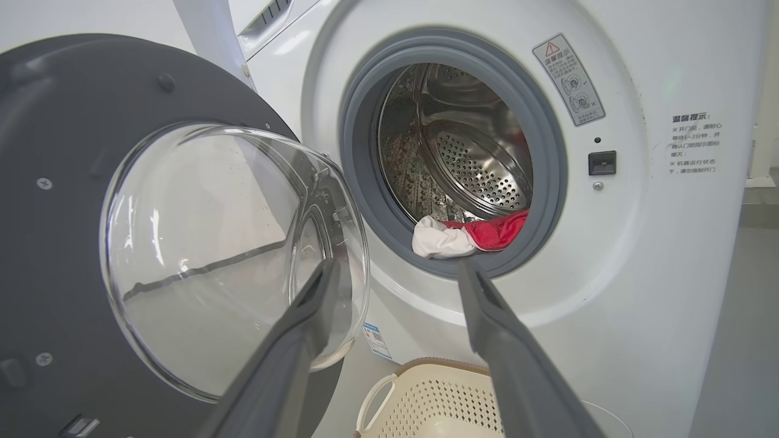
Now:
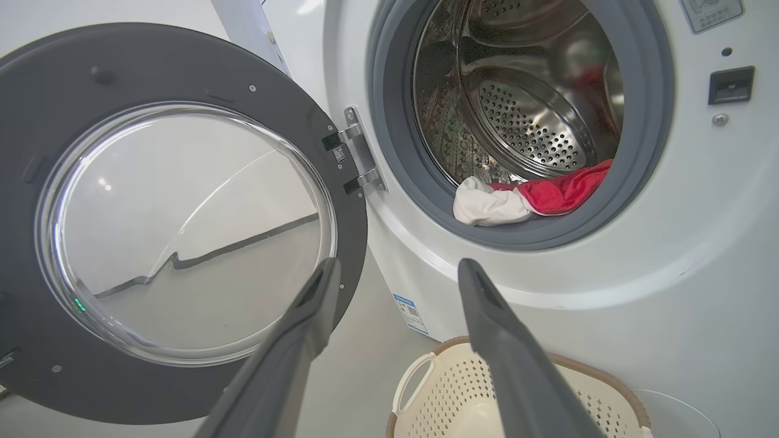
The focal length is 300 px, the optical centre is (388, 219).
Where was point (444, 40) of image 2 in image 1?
[406, 96]
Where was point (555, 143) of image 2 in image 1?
[501, 186]
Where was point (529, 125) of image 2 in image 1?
[479, 170]
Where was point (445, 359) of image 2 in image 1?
[405, 380]
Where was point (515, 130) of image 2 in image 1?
[468, 174]
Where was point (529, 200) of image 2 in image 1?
[474, 238]
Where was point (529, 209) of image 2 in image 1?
[474, 245]
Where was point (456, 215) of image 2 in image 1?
[414, 249]
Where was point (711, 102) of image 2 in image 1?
[590, 173]
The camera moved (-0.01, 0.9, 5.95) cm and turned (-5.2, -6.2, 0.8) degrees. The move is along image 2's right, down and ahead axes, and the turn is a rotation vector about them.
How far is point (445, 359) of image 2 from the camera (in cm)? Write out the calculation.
Match in image 1: (405, 380)
Lens distortion: small
With the camera's turn undone = (405, 380) rotated by (5.2, 6.2, -0.8) degrees = (438, 348)
Disparity in y = 348 - 359 = -11 px
Pixels from centre = 348 - 219 = 129 px
Depth = (focal length * move down - pixels from centre * move ahead) / disparity = (300 * 0.9 - 129 * 5.95) / (-11) = (270 - 767.55) / (-11) = -497.55 / (-11) = 45.2 cm
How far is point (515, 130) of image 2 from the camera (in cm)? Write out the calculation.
Match in image 1: (468, 174)
Lens distortion: small
With the camera's turn undone = (468, 174) rotated by (5.2, 6.2, -0.8) degrees = (505, 142)
Disparity in y = 142 - 130 = 12 px
Pixels from centre = 142 - 219 = -77 px
Depth = (focal length * move down - pixels from centre * move ahead) / disparity = (300 * 0.9 - (-77) * 5.95) / 12 = (270 - (-458.15)) / 12 = 728.15 / 12 = 60.7 cm
